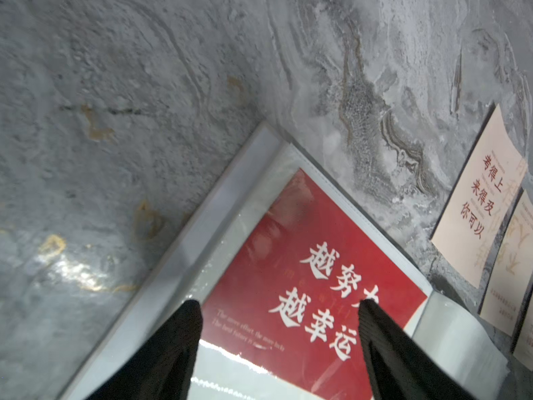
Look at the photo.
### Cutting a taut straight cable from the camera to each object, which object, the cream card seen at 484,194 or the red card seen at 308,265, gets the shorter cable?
The red card.

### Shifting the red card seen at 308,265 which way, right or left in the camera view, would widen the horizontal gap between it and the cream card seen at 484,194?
Left.

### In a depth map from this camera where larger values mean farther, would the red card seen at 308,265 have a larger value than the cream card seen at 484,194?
No.

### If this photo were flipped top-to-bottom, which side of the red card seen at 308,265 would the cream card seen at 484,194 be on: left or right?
Right.

